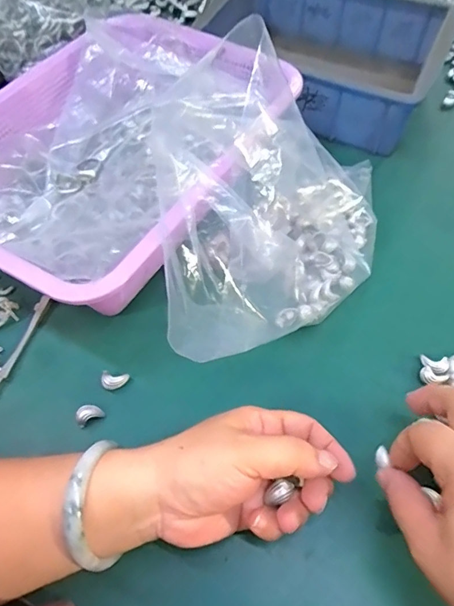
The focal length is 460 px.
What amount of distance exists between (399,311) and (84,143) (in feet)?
1.043

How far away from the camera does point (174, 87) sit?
0.394 metres

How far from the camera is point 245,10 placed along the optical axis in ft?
1.799

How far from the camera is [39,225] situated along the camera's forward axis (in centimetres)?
36.9

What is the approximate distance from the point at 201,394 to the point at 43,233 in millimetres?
179

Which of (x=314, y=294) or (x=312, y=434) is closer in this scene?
(x=312, y=434)

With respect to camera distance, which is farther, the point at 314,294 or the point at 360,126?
the point at 360,126

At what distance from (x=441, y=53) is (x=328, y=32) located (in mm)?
157

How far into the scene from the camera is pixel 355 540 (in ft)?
0.936

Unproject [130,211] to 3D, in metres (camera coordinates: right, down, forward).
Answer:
(-0.080, -0.076, 0.384)

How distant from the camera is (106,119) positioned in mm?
430

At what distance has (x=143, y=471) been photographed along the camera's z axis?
246 mm

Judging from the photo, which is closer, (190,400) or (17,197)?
(190,400)

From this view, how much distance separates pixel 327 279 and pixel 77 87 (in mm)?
295

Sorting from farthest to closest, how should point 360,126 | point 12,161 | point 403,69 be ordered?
1. point 403,69
2. point 360,126
3. point 12,161

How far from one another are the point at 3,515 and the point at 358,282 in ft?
0.968

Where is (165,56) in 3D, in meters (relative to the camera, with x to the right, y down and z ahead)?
(-0.052, -0.207, 0.390)

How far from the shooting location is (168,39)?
46.4 cm

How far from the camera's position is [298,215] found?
15.56 inches

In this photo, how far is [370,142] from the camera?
0.459 m

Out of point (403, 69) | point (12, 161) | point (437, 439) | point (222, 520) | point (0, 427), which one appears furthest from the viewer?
point (403, 69)

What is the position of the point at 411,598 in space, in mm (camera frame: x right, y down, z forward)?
(109, 175, 267)

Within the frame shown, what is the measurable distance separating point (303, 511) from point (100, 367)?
18.6 cm
